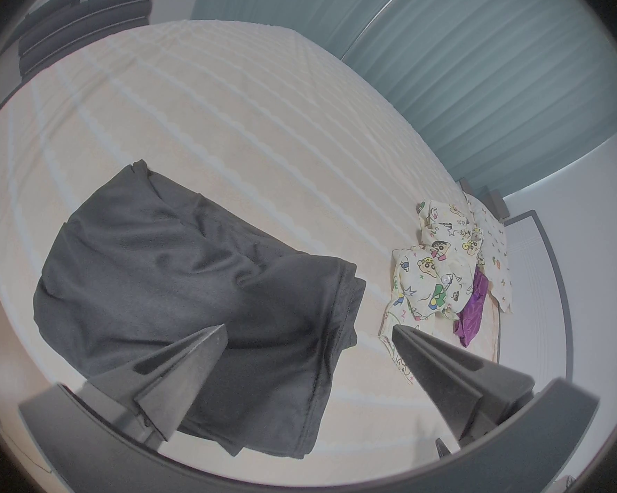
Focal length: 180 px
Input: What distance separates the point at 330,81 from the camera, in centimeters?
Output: In camera coordinates, the point at 330,81 has a depth of 47.0 cm.
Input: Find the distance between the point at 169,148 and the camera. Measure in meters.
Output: The camera sees the point at 169,148 at a depth of 0.169 m.
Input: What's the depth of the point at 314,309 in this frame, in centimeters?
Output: From the viewpoint of this photo, the point at 314,309 is 18.4 cm away.
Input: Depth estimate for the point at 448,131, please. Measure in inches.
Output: Looking through the camera, the point at 448,131 is about 38.2 in away.
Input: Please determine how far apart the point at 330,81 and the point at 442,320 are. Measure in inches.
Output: From the point at 330,81 to the point at 442,320 it is 30.9 in.
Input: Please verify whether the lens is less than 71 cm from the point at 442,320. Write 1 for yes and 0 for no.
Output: 1
